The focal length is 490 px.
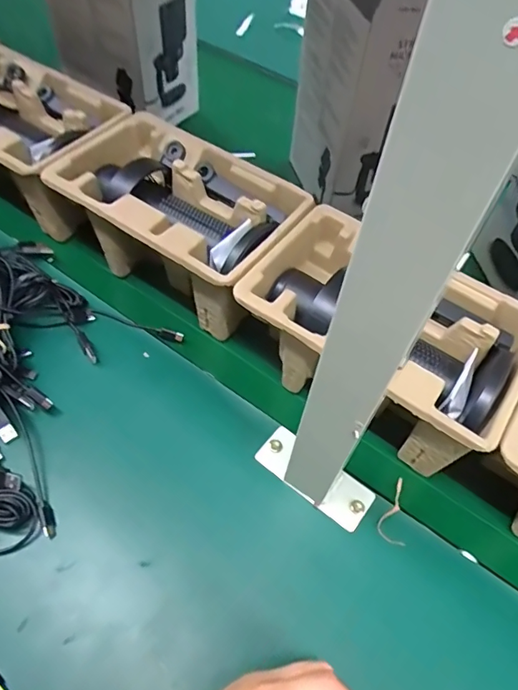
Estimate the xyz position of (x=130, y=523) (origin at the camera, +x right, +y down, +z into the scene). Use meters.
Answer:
(-0.102, 0.142, 0.391)

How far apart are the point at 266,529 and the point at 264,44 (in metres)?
0.827

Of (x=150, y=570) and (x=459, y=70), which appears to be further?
(x=150, y=570)

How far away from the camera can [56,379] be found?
1.507 feet

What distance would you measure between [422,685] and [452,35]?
1.366 ft

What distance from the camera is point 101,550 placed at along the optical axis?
378 mm

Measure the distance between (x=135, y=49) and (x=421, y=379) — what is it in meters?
0.502

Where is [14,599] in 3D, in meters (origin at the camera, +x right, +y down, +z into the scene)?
(-0.178, 0.185, 0.357)

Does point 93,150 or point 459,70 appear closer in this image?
point 459,70

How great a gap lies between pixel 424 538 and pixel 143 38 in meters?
0.606

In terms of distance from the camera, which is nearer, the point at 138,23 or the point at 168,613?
the point at 168,613

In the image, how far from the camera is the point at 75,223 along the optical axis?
55.6cm

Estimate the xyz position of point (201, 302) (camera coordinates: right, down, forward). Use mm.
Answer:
(-54, -40, 463)

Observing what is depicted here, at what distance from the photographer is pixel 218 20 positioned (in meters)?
0.832

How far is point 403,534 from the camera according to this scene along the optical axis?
0.398 metres

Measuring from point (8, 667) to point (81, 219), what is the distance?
1.392 feet

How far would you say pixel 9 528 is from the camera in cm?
37.9

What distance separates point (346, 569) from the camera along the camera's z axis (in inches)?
15.24

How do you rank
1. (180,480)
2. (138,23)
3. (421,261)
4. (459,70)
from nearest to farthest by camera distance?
(459,70)
(421,261)
(180,480)
(138,23)

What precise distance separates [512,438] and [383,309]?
197mm

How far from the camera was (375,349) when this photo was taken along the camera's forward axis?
0.738 feet

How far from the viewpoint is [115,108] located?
55.1 centimetres

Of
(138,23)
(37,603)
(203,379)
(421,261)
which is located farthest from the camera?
(138,23)
